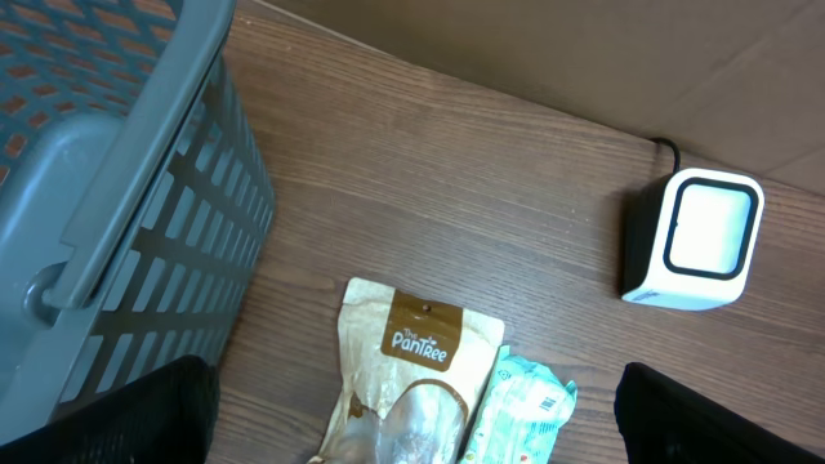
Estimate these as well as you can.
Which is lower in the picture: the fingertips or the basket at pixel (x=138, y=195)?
the fingertips
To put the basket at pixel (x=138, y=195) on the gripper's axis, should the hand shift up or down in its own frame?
up
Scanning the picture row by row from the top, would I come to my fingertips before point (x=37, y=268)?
no
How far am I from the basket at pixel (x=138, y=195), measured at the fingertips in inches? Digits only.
4.2
